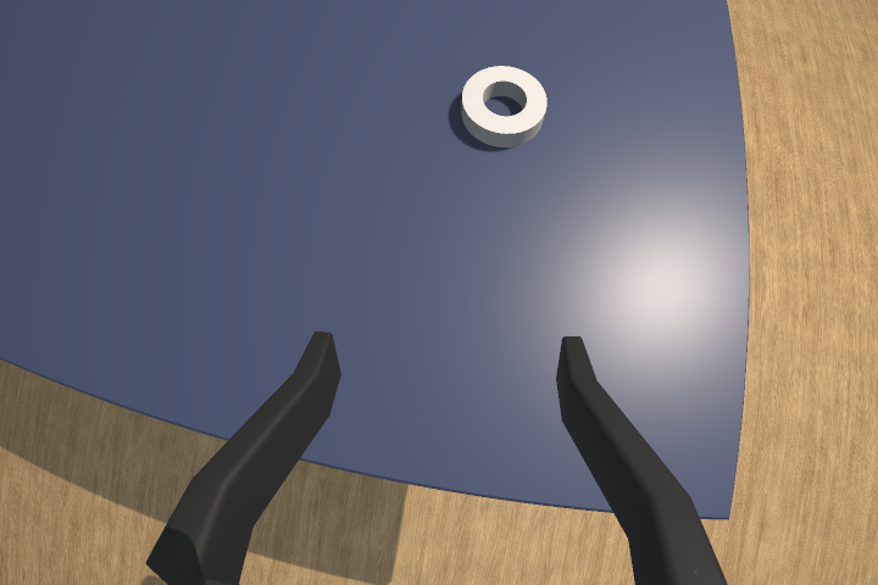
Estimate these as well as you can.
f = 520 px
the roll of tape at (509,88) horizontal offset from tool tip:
1.2 inches right.
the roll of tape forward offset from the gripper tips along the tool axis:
10.7 inches.
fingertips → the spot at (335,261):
8.0 inches.
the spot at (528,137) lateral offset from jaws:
1.7 inches right.
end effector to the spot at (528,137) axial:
9.6 inches.
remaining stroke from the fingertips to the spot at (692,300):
6.3 inches.
